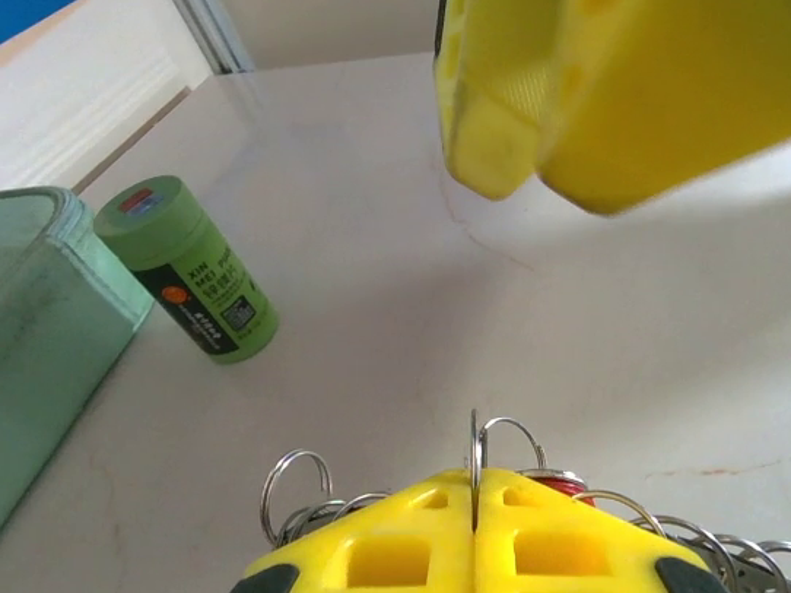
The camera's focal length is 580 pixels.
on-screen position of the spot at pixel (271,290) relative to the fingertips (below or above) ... Above.
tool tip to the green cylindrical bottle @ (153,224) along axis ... 7.8 in.
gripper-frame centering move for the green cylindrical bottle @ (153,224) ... Left: 6.3 in / down: 0.9 in.
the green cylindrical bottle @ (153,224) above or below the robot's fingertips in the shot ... Above.
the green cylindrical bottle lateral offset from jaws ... Left: 6.3 in.
